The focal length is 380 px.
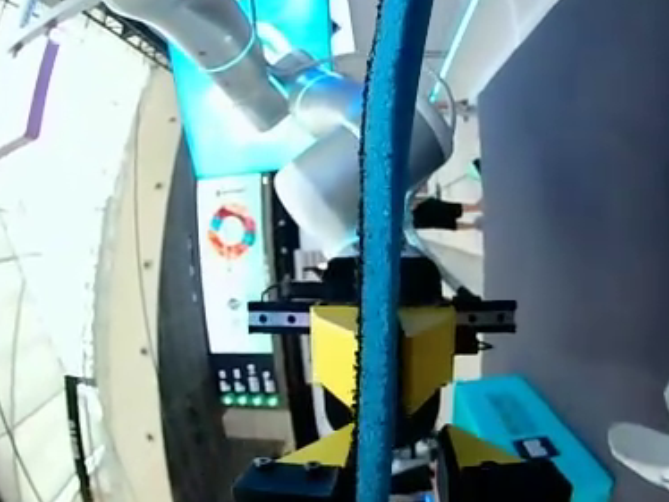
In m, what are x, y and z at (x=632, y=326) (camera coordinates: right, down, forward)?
(0.312, 0.076, 0.303)

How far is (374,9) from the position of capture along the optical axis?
11.147 feet

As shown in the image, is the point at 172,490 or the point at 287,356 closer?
the point at 172,490

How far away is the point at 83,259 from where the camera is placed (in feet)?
14.757

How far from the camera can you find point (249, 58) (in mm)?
482

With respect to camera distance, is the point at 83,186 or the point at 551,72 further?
the point at 83,186

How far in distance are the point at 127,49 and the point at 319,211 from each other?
595.9 cm

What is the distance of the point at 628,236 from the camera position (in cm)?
31.4

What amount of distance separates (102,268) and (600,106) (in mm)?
5814

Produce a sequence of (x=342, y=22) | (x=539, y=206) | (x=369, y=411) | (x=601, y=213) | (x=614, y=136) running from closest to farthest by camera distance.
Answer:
1. (x=369, y=411)
2. (x=614, y=136)
3. (x=601, y=213)
4. (x=539, y=206)
5. (x=342, y=22)

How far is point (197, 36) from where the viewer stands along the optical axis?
41.2 centimetres

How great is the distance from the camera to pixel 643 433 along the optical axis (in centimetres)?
12.5

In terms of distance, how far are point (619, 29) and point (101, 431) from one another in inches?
250.33

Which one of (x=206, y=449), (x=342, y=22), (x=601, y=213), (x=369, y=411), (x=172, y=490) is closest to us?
(x=369, y=411)

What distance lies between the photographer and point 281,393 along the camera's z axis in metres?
6.918

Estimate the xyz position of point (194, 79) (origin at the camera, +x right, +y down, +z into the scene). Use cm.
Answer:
(-57.5, -67.3, 131.5)

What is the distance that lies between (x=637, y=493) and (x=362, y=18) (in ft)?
14.300

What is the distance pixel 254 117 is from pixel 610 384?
64.9 cm

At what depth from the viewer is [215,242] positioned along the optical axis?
21.271 ft

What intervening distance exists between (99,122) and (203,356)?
442.5cm

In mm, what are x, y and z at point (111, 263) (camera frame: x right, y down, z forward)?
(-3336, 111, 4931)

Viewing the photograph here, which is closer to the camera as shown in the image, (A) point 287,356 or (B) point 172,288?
(B) point 172,288

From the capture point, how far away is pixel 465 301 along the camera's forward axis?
0.175 metres
